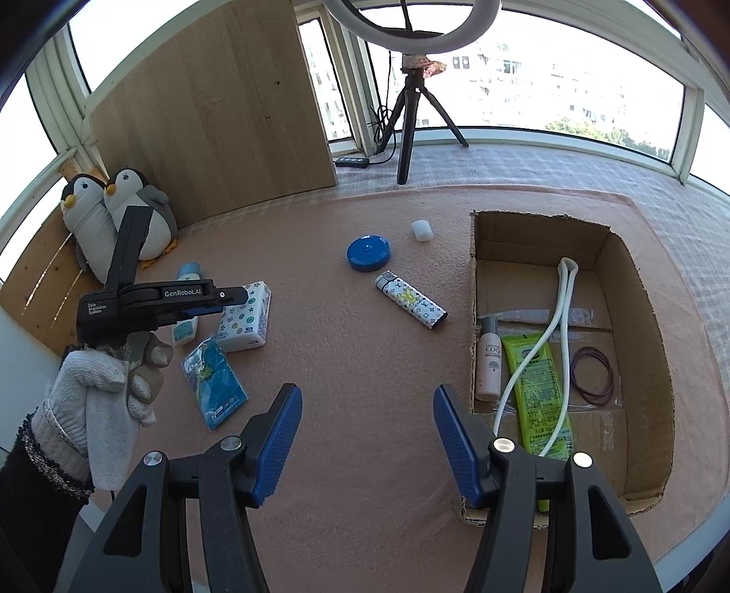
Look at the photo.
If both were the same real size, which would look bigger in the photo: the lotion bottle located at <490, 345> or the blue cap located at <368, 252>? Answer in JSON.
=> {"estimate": "the lotion bottle"}
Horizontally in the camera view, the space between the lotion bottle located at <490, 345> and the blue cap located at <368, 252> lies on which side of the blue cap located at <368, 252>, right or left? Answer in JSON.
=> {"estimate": "right"}
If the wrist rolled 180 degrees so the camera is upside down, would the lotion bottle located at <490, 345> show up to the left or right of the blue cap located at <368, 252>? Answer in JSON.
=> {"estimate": "left"}
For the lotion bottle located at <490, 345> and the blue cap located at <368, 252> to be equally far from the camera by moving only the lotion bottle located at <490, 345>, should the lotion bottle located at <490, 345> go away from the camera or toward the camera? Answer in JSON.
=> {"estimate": "away from the camera"}
